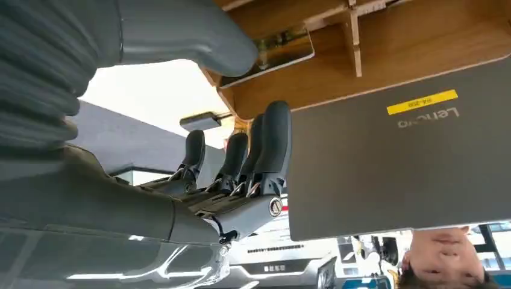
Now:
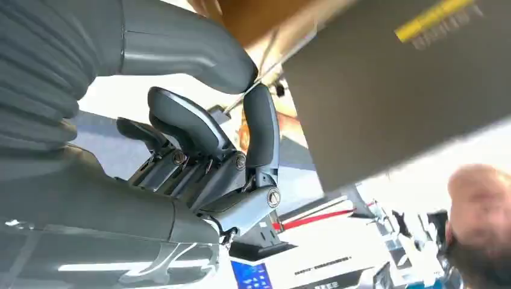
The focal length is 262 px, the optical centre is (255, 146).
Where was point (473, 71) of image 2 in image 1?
[438, 168]
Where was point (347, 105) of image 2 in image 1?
[329, 161]
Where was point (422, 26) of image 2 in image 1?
[409, 108]
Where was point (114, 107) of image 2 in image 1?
[108, 101]
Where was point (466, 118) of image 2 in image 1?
[420, 209]
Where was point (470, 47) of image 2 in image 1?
[441, 145]
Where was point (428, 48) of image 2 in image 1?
[409, 132]
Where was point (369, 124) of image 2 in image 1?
[344, 186]
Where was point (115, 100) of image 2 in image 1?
[112, 96]
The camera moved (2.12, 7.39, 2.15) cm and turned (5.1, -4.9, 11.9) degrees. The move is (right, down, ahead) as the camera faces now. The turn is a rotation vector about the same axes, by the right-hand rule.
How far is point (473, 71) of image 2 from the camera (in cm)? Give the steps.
In image 1: (438, 168)
Lens distortion: small
With the camera's turn undone = (438, 168) rotated by (-5.1, 4.9, -11.9) degrees = (478, 150)
Shift in y = 150 - 71 = 79 px
Pixels from centre = 150 - 146 = 4 px
Depth = (focal length × move down - pixels from centre × move ahead) / shift = (262 × 7.39 - 4 × 2.15) / 79 = (1936.18 - 8.6) / 79 = 1927.58 / 79 = 24.4 cm
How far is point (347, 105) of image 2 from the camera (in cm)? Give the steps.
In image 1: (329, 161)
Lens distortion: small
With the camera's turn undone = (329, 161) rotated by (-5.1, 4.9, -11.9) degrees = (358, 167)
Shift in y = 167 - 105 = 62 px
Pixels from centre = 167 - 146 = 21 px
Depth = (focal length × move down - pixels from centre × move ahead) / shift = (262 × 7.39 - 21 × 2.15) / 62 = (1936.18 - 45.15) / 62 = 1891.03 / 62 = 30.5 cm
